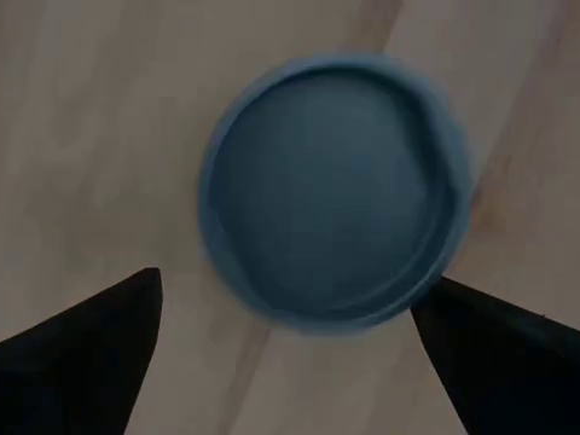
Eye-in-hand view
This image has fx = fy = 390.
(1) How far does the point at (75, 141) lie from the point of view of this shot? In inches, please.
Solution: 4.4 in
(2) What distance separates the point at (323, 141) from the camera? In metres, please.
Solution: 0.099 m
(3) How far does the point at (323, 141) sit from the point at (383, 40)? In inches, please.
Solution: 1.8 in
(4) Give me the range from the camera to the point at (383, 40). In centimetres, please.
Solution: 12.2 cm
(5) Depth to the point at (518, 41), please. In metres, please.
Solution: 0.130 m
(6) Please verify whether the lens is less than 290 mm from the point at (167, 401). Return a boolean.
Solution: true
